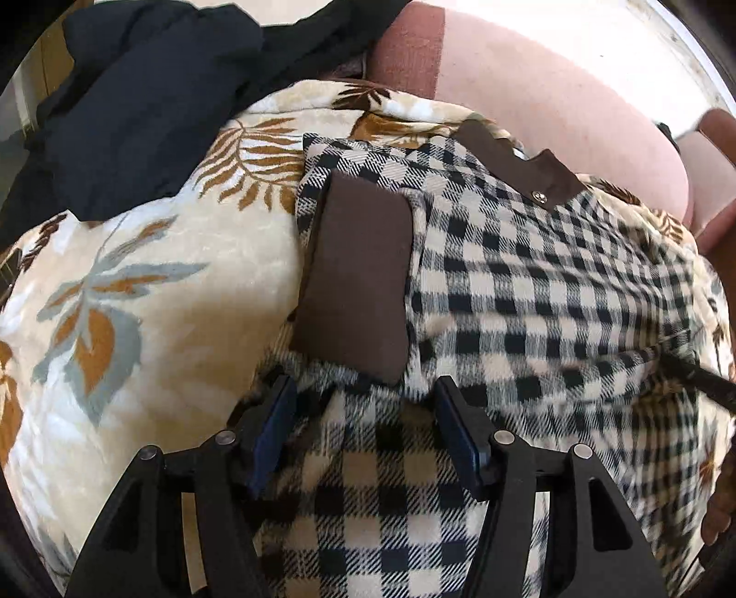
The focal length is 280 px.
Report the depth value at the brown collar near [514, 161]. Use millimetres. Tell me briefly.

258 mm.

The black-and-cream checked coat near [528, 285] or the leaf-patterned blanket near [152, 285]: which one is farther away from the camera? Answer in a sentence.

The black-and-cream checked coat is the farther one.

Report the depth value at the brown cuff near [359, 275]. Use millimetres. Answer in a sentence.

The brown cuff near [359, 275] sits about 126 mm away.

